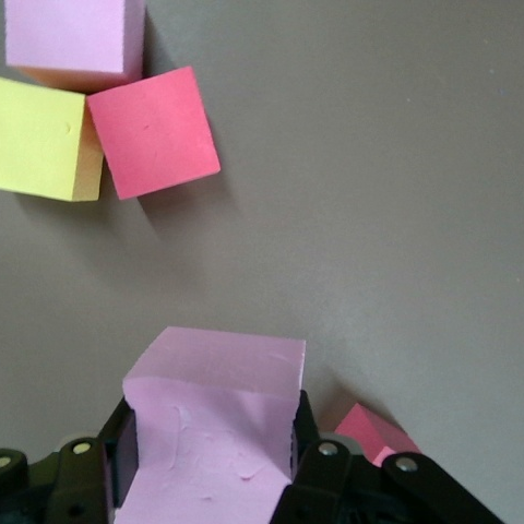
(1) How far does the pink block located at [153, 128] lie from the point of view of this shot?
Solution: 238 millimeters
(2) Set the gripper width for the pink block located at [153, 128]: how wide is it?
Solution: 60 millimeters
(3) What distance separates the yellow block located at [32, 141] from the pink block located at [153, 128]?
Solution: 68 millimeters
